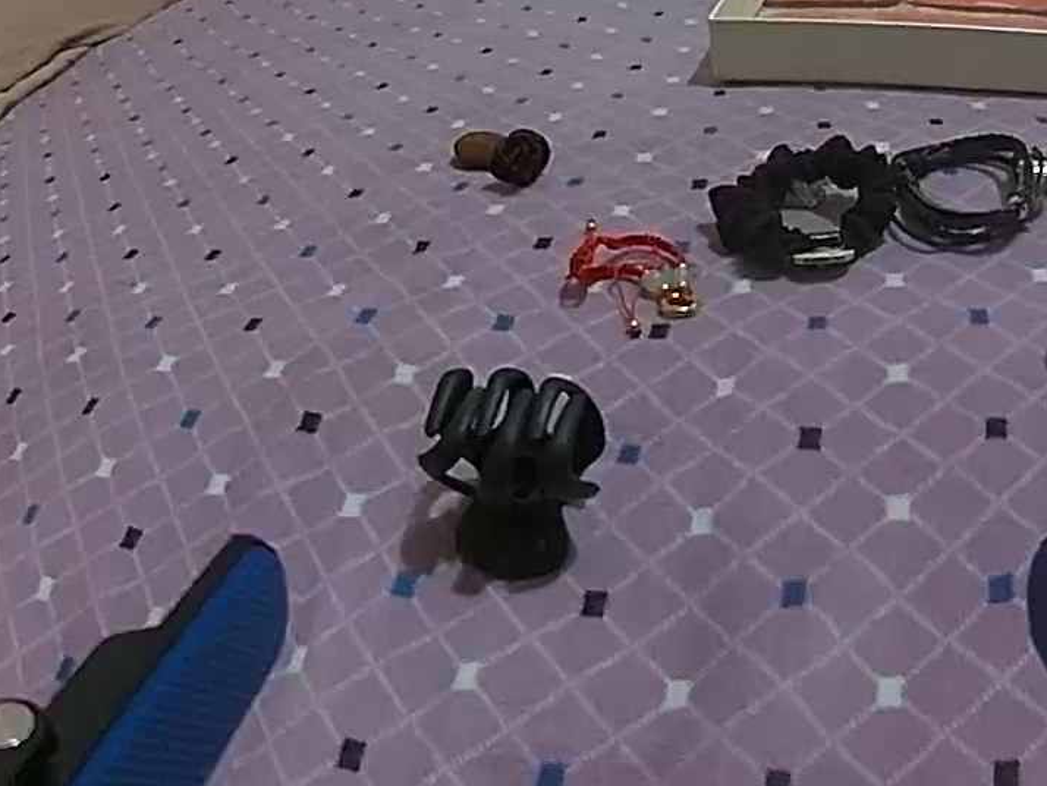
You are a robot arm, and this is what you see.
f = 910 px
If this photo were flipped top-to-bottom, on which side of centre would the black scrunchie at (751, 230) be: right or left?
right
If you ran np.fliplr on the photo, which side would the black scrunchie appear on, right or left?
left
